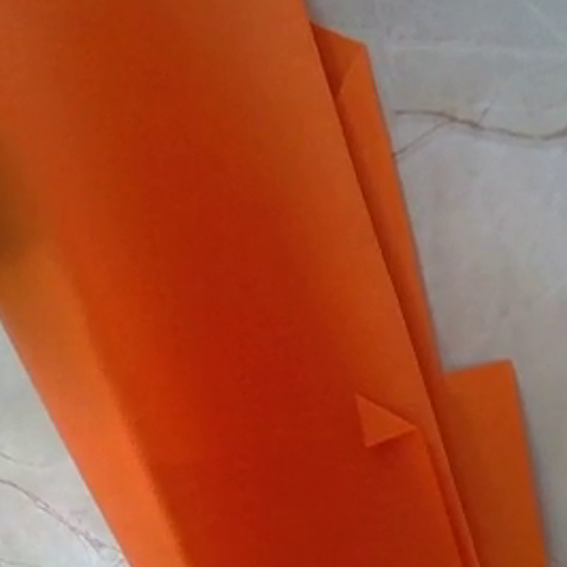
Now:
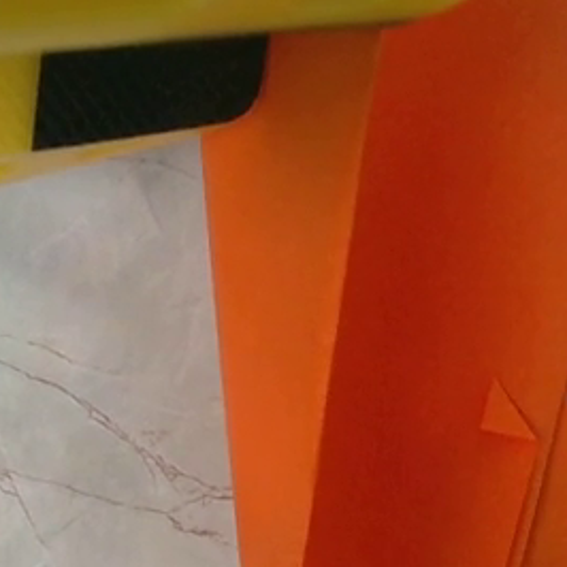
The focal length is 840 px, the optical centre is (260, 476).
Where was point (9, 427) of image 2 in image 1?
out of view
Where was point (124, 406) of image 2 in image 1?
[55, 492]
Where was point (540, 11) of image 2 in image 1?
[235, 73]
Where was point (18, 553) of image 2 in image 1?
out of view
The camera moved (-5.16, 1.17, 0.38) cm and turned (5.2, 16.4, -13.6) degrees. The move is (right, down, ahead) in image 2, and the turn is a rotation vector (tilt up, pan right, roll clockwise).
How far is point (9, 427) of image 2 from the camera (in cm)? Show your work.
In image 1: out of view, so can't triangulate
Depth ≈ 12.2 cm
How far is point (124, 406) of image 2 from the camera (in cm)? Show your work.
In image 1: (55, 492)
Lens distortion: small
With the camera's turn undone = (55, 492) rotated by (-5.2, -16.4, 13.6) degrees = (-234, 489)
Parallax in x = -234 - 124 = -358 px
Pixels from centre = -234 - 260 = -494 px
Depth = (focal length × move right - pixels from centre × move ahead) / parallax = (840 × (-5.16) - (-494) × 0.38) / (-358) = (-4334.4 - (-187.72)) / (-358) = -4146.68 / (-358) = 11.6 cm
